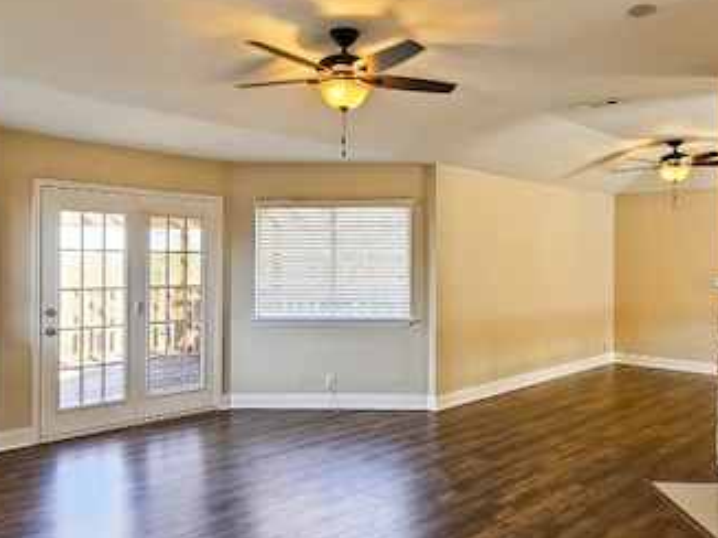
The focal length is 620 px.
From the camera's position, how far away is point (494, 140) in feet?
19.0

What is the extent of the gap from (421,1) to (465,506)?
9.66 feet

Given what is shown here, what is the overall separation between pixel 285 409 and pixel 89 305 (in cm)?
213

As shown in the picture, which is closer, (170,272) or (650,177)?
(170,272)

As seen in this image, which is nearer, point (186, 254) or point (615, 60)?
point (615, 60)

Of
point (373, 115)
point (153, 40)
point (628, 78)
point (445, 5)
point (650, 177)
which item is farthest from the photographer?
point (650, 177)

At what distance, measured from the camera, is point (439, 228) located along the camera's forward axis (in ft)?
20.9

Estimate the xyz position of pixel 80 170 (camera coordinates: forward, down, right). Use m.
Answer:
(5.46, -0.87, -2.40)

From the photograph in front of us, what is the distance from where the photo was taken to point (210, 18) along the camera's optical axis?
3101mm

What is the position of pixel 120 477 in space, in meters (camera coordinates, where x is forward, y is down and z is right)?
(4.49, 1.43, -1.64)

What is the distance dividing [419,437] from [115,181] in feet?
11.6

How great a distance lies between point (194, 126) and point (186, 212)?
4.52 ft

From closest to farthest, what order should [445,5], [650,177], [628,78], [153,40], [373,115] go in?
1. [445,5]
2. [153,40]
3. [628,78]
4. [373,115]
5. [650,177]

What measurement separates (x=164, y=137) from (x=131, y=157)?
0.62 metres

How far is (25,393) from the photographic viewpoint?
528cm

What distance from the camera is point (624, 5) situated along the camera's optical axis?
9.22 feet

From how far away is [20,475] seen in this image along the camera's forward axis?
4574 mm

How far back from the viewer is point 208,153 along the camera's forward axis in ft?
19.5

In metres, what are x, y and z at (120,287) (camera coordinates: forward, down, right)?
(5.73, 0.15, -2.14)

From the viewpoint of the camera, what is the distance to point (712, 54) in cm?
351

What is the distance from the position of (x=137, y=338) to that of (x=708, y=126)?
5.67 meters

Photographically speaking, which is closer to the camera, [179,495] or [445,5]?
[445,5]

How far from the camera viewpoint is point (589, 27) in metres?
3.09
